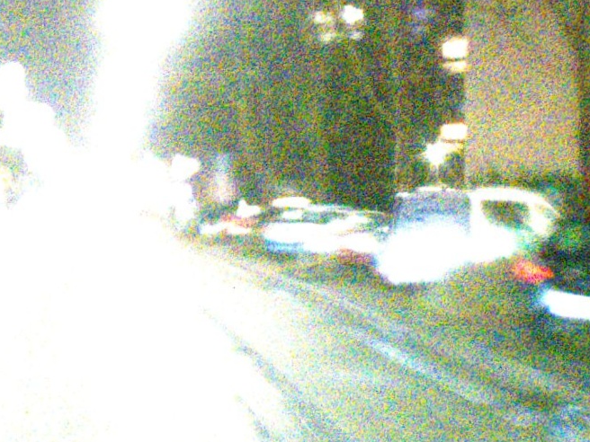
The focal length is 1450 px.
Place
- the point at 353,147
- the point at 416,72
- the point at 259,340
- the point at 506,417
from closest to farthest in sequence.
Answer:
the point at 506,417
the point at 259,340
the point at 416,72
the point at 353,147

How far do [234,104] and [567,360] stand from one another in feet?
196

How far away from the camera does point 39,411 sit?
34.3 feet

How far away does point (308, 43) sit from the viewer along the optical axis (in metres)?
47.9

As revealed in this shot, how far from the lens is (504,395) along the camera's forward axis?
41.9 ft

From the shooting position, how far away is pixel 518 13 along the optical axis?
5415 centimetres

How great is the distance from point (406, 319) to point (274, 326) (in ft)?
8.11

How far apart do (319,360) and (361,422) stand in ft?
14.8

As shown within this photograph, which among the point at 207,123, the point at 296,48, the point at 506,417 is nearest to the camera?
the point at 506,417

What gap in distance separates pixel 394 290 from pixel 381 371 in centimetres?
1042

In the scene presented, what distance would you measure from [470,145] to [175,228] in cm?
2332

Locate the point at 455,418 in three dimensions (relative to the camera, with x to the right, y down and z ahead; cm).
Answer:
(119, 141, 1110)

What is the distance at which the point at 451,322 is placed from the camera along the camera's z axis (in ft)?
59.3

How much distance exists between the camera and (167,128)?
74.1 m

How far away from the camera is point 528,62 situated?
54.0m

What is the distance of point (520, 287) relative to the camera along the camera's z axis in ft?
53.9

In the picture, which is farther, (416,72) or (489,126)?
(489,126)

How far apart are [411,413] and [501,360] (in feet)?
13.7

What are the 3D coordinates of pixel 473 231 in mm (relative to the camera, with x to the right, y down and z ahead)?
(2839, 150, 23707)

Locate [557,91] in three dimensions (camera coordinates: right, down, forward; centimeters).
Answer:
(940, -448, 5374)

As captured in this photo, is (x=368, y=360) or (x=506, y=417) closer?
(x=506, y=417)

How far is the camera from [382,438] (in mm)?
9834

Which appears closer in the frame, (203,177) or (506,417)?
(506,417)
